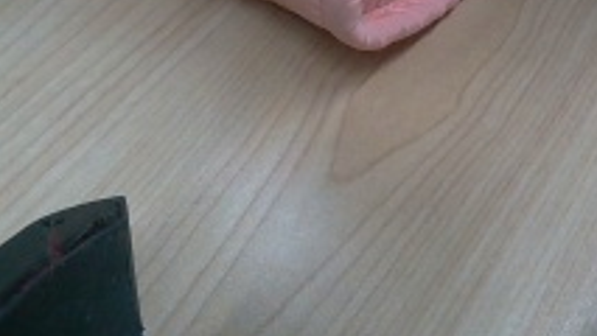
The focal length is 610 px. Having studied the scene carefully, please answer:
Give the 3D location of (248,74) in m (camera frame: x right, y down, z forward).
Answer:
(-0.011, -0.022, 0.146)

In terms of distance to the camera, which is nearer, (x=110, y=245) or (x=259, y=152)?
(x=110, y=245)

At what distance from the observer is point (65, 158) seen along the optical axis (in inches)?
5.38

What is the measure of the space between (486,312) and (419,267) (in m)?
0.015

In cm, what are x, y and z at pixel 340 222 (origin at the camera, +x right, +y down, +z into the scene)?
(0.9, 1.1, 12.0)

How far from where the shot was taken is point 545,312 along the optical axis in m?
0.105

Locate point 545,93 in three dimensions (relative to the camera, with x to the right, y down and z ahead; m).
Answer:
(0.057, -0.017, 0.135)

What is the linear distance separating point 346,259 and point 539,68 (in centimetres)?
6.7

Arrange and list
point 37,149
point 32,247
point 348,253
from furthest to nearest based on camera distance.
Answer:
point 37,149
point 348,253
point 32,247

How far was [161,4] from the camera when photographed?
0.538 ft

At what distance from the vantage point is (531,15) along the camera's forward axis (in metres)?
0.150

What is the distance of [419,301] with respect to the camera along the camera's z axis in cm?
10.8

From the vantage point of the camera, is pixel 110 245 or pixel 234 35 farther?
pixel 234 35

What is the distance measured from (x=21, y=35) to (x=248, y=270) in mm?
91

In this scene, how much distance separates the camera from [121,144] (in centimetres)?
13.7

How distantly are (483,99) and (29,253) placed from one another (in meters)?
0.099

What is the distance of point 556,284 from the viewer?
0.352 ft

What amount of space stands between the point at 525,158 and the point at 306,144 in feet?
0.153

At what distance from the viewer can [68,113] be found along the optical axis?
0.473ft

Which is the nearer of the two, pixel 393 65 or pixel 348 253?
pixel 348 253

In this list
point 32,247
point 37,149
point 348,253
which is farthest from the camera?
point 37,149

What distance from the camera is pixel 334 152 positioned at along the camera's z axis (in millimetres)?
130
